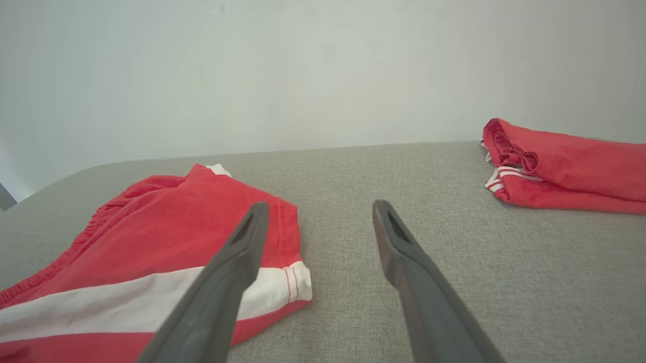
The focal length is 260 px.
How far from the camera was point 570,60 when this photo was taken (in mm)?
470

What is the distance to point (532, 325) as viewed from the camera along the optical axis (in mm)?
149

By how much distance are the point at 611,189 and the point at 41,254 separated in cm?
56.0

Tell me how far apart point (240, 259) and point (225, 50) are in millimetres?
602

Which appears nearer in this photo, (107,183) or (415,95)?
(107,183)

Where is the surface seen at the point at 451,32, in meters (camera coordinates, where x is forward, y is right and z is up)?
(0.488, 0.235, 0.274)

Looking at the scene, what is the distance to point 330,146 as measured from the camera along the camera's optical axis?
0.629 m

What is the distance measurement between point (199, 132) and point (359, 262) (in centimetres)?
60.4

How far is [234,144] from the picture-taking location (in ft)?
2.196

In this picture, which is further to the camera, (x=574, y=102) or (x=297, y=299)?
(x=574, y=102)

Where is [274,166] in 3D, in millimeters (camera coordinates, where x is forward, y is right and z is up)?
(387, -70, 22)

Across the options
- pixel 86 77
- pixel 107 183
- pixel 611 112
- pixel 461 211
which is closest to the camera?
pixel 461 211

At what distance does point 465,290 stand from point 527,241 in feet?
0.259

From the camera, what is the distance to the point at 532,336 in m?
0.144

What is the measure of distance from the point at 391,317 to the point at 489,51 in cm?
53.4

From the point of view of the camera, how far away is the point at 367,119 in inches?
23.14

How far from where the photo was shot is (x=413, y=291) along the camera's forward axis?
6.8cm

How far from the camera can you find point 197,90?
24.50 inches

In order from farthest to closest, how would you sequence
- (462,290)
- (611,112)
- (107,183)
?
(611,112) → (107,183) → (462,290)

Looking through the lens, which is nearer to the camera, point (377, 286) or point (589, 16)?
point (377, 286)

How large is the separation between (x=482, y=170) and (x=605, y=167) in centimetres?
11.1

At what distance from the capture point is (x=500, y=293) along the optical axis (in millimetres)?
170

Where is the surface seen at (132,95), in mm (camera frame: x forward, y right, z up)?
(653, -461, 208)
